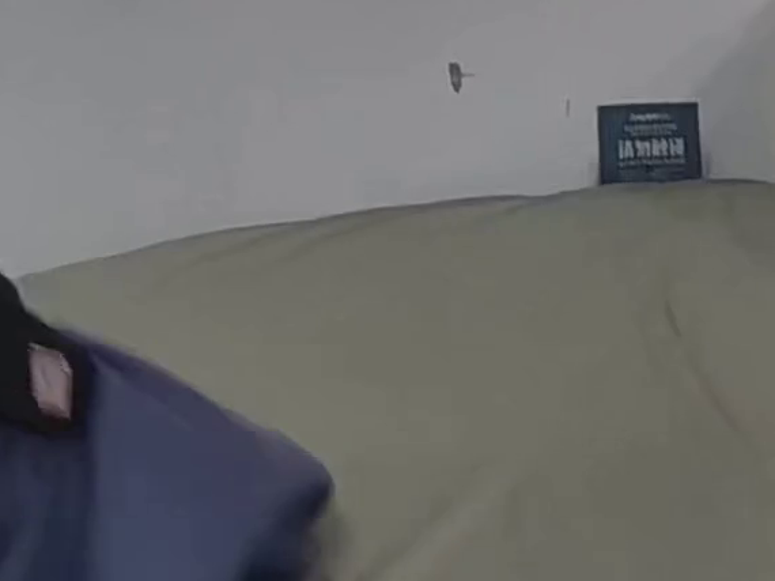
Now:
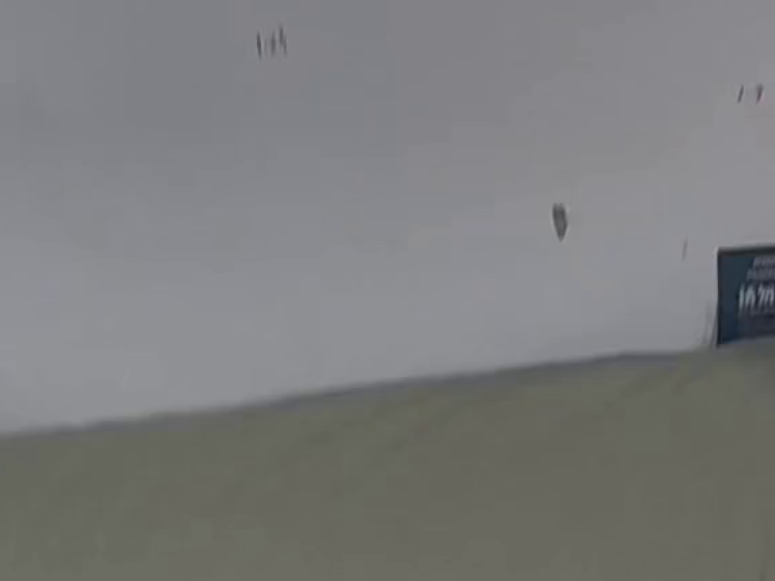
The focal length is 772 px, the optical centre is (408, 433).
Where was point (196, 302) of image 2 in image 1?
[116, 154]
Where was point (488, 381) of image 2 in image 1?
[392, 210]
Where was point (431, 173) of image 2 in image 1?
[339, 30]
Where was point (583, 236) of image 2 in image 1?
[477, 89]
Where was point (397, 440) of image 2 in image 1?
[311, 244]
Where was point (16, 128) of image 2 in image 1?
out of view
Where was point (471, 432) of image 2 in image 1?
[380, 236]
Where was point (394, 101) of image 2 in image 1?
out of view
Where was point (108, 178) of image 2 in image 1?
[41, 36]
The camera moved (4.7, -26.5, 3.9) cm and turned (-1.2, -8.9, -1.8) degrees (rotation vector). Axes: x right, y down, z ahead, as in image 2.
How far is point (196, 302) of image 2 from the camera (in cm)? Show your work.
Match in image 1: (116, 154)
Lens distortion: too large to triangulate
Estimated depth ~ 106.4 cm
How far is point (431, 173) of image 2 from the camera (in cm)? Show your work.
Match in image 1: (339, 30)
Lens distortion: too large to triangulate
Estimated depth ~ 96.8 cm
